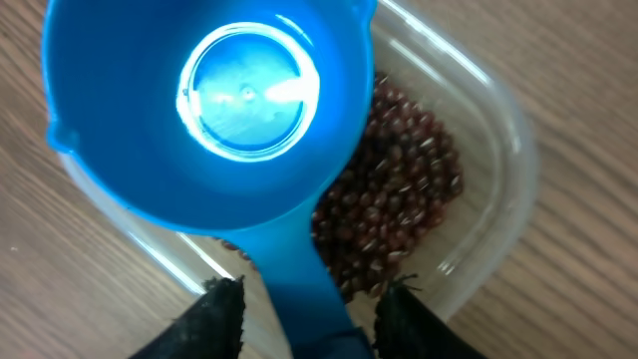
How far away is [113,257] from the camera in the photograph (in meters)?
0.202

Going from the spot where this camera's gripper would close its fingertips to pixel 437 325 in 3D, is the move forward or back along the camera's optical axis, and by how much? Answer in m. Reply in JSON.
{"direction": "back", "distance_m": 0.029}

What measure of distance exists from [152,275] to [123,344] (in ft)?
0.171

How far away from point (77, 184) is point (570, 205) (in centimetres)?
27.8

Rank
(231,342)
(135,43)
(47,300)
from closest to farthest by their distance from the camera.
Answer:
(231,342) < (135,43) < (47,300)

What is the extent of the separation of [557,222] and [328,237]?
115 millimetres

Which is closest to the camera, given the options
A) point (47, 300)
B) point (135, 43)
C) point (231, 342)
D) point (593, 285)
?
point (231, 342)

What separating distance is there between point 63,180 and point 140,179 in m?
0.148

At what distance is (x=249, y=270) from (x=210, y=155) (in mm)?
86

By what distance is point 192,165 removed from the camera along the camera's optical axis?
0.122m

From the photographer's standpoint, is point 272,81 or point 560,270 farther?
point 560,270

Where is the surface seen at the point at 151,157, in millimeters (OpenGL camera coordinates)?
(-58, 7, -113)

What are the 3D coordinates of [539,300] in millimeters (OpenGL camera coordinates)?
(111, -61, -159)

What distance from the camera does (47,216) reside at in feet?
0.686

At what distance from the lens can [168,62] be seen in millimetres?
121

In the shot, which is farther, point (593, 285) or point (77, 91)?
point (593, 285)

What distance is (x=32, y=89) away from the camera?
0.205m

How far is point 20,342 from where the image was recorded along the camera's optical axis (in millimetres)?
219

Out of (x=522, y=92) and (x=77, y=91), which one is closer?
(x=77, y=91)

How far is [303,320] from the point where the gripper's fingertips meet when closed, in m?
0.007

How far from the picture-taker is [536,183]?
15.6 cm

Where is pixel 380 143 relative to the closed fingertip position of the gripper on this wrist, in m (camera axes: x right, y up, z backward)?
(0.025, 0.049, -0.031)

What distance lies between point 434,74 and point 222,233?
130mm

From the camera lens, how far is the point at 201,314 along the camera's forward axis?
69 mm

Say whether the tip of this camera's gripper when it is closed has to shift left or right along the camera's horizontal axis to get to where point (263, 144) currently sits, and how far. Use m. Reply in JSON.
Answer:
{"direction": "left", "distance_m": 0.021}

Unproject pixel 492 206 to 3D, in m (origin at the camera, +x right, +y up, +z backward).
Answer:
(0.088, -0.014, -0.160)

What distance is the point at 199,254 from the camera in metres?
0.191
